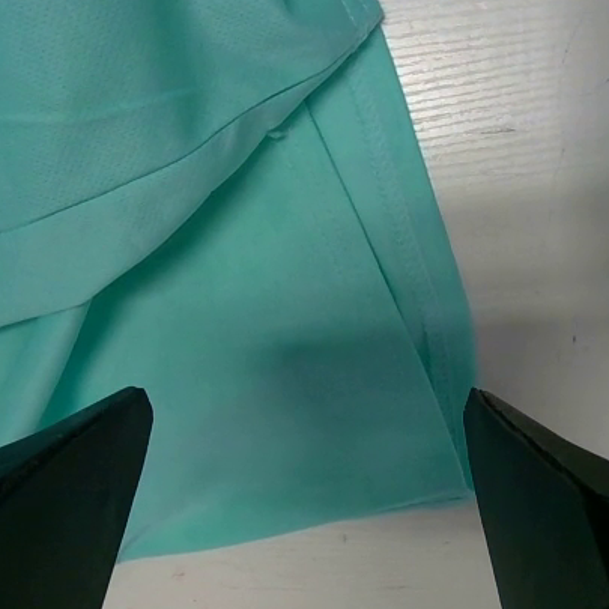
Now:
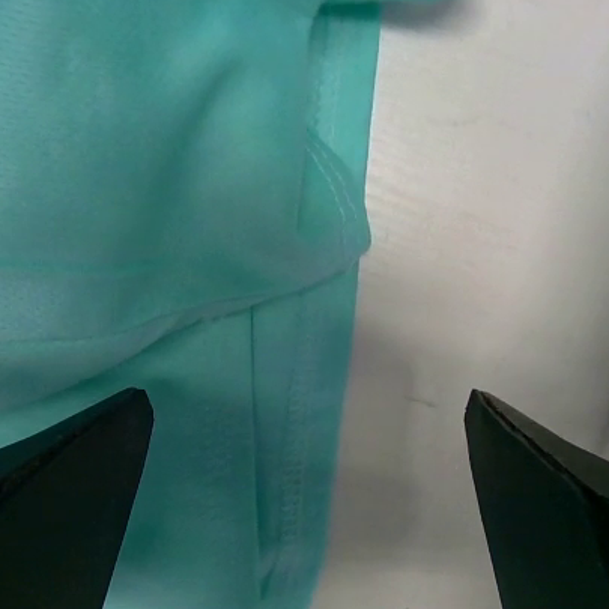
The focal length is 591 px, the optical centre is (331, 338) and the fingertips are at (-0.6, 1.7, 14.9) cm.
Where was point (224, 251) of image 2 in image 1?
[246, 58]
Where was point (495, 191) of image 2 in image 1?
out of view
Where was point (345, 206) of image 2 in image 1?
out of view
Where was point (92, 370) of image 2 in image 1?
[196, 192]
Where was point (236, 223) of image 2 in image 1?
[241, 28]
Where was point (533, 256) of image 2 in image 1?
out of view
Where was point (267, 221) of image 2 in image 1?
[263, 16]
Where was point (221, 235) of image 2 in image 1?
[235, 44]
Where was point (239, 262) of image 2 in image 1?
[264, 64]
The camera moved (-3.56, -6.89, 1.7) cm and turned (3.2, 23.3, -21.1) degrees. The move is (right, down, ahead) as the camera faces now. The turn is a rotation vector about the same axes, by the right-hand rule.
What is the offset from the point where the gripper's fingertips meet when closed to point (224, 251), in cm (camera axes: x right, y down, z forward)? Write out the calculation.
Same point in image 1: (246, 58)
Lens distortion: small
Without the rotation = (246, 58) rotated by (-3.2, -23.3, 21.1) degrees = (102, 9)
Disparity in y = 9 - 251 = -242 px
Pixels from centre = 9 - 338 = -329 px
Depth = (focal length * move down - pixels from centre * move ahead) / disparity = (591 * (-6.89) - (-329) * 1.7) / (-242) = (-4071.99 - (-559.3)) / (-242) = -3512.69 / (-242) = 14.5 cm
Right of the camera = (x - centre x) * depth / focal length = (224 - 331) * 14.5 / 591 = -2.6 cm
Down from the camera = (y - centre y) * depth / focal length = (251 - 338) * 14.5 / 591 = -2.1 cm
Offset = (right, down, depth) - fingertips = (-2.6, -2.1, 14.5) - (-0.6, 1.7, 14.9) = (-2.0, -3.8, -0.4) cm
Would the fingertips close on that exact spot? no
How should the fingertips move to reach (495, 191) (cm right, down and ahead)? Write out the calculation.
Same point in image 1: out of view, so can't triangulate
Estimated depth ~ 18.0 cm
Right of the camera = (x - centre x) * depth / focal length = (495 - 331) * 18.0 / 591 = 5.0 cm
Down from the camera = (y - centre y) * depth / focal length = (191 - 338) * 18.0 / 591 = -4.5 cm
Offset = (right, down, depth) - fingertips = (5.0, -4.5, 18.0) - (-0.6, 1.7, 14.9) = (5.6, -6.2, 3.1) cm
Would the fingertips close on that exact spot? no
